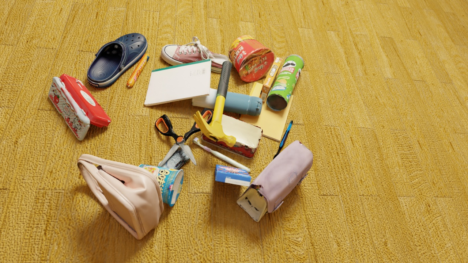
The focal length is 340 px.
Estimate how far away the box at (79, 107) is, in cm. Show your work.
Edge pixels: (63, 74), (100, 127)
Physical span across the view ~ 18.6 cm
Span in pixels = sqrt((100 - 63)**2 + (127 - 74)**2) = 65 px
Depth = focal length * physical span / span in pixels = 340 * 18.6 / 65 = 97.3 cm
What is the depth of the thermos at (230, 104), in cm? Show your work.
Edge pixels: (192, 99), (261, 111)
Physical span across the view ~ 22.0 cm
Span in pixels = sqrt((261 - 192)**2 + (111 - 99)**2) = 70 px
Depth = focal length * physical span / span in pixels = 340 * 22.0 / 70 = 106.9 cm
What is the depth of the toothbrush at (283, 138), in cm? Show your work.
Edge pixels: (292, 120), (275, 157)
Physical span across the view ~ 12.8 cm
Span in pixels = sqrt((292 - 275)**2 + (157 - 120)**2) = 41 px
Depth = focal length * physical span / span in pixels = 340 * 12.8 / 41 = 106.1 cm
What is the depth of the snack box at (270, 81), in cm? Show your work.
Edge pixels: (279, 57), (261, 98)
Physical span across the view ~ 15.0 cm
Span in pixels = sqrt((279 - 261)**2 + (98 - 57)**2) = 45 px
Depth = focal length * physical span / span in pixels = 340 * 15.0 / 45 = 113.3 cm
